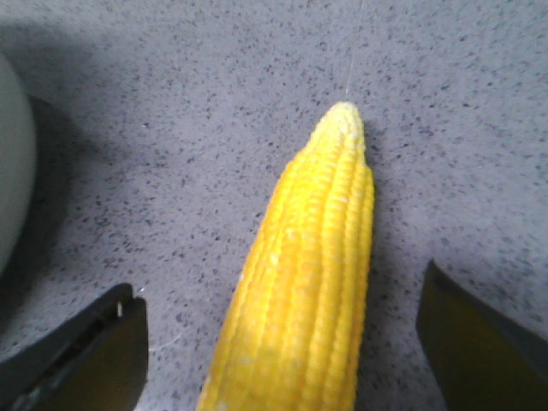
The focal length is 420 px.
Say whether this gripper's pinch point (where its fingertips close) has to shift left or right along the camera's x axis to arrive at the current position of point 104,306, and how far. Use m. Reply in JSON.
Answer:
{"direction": "left", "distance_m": 0.042}

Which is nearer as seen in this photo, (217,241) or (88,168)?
(217,241)

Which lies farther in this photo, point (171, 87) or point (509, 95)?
point (171, 87)

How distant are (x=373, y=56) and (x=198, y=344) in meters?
0.18

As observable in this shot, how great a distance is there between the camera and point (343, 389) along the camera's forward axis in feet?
0.45

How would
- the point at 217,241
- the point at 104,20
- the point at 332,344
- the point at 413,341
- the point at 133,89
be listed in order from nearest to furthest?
the point at 332,344, the point at 413,341, the point at 217,241, the point at 133,89, the point at 104,20

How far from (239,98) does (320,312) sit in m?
0.14

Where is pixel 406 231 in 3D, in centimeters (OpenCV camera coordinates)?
(6.2, 1.6, 19.3)

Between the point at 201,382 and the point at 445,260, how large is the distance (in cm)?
11.7

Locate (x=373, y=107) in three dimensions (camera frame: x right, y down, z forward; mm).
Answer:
(54, -47, 225)

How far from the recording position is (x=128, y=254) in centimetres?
21.2

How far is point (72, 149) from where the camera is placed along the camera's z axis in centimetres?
24.7

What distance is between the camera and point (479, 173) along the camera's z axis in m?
0.20

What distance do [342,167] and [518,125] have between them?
10.0cm

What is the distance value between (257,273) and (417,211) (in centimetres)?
8.7

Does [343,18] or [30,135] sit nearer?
[30,135]

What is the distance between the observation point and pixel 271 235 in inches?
6.32

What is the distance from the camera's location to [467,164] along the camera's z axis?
0.20 m

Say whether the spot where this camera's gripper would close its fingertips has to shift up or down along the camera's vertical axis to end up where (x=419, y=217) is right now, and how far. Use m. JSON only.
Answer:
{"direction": "up", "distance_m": 0.022}

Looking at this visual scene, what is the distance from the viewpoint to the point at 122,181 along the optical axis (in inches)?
9.12

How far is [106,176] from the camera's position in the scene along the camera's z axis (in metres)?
0.23

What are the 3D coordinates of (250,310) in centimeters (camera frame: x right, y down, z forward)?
(-0.7, 4.0, 14.6)

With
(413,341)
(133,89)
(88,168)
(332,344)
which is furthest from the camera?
(133,89)

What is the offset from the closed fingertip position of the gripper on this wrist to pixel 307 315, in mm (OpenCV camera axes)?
(9, 8, 25)

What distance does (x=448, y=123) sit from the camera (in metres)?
0.21

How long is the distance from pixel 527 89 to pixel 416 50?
0.194 feet

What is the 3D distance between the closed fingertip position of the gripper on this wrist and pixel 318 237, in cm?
4.4
